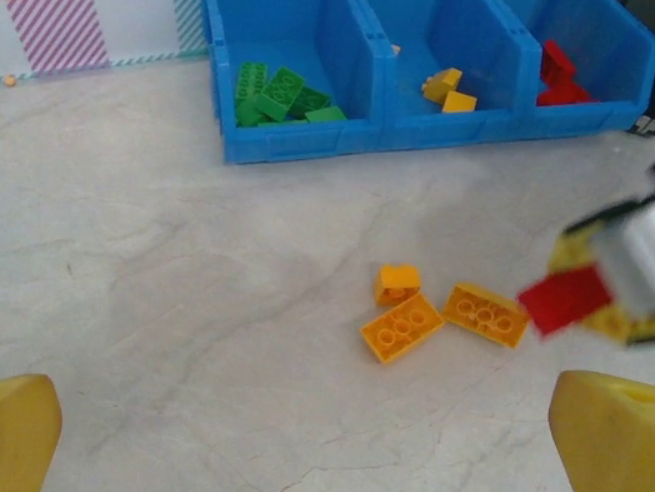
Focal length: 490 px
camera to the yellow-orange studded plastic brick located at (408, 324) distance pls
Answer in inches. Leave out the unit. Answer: 15.2
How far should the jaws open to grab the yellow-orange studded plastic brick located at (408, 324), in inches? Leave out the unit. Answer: 1.3
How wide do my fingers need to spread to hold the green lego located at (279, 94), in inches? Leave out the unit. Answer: 1.3
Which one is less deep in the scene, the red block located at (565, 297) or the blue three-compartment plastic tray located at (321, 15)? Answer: red block
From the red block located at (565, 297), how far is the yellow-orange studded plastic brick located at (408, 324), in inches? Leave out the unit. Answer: 4.8
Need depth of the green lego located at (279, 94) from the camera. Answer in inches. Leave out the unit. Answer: 19.5
